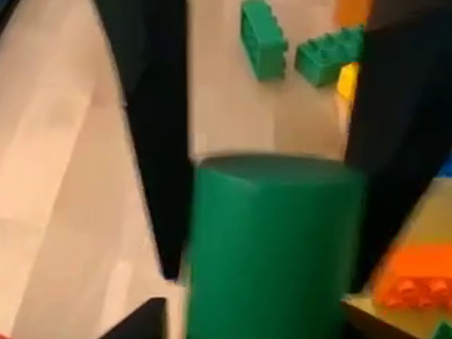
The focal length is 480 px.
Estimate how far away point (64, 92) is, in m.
0.377
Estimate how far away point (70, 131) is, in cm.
35.2
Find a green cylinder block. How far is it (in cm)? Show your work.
Pixel: (268, 316)
Opposite edges: (187, 316), (340, 331)
Size in the image = sqrt((340 - 187)^2 + (331 - 316)^2) = 154 px
True size: about 2.8 cm
Depth = focal length * true size / size in the image = 480 * 2.8 / 154 = 8.7 cm
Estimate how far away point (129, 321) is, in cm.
9.1
